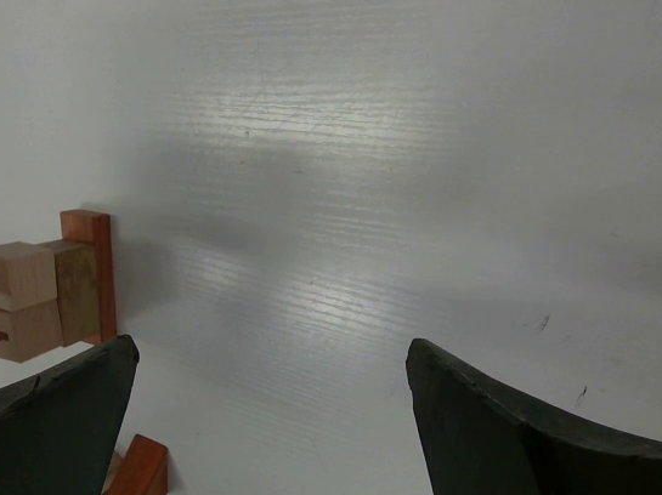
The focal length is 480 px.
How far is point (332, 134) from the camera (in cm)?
22.8
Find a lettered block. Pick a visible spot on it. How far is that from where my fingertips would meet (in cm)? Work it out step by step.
Where the fingertips would meet: pixel (269, 347), depth ≈ 14.9 cm
Lettered block: pixel (16, 269), depth ≈ 25.2 cm
Forward = object depth - fingertip depth = 25.2 - 14.9 = 10.3 cm
Right of the fingertips ≈ -13.8 cm
Down from the fingertips ≈ -2.8 cm
Distance = √(forward² + right² + down²) = √(10.3² + (-13.8)² + (-2.8)²) = 17.4 cm
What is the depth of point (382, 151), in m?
0.219
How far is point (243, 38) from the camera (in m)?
0.235
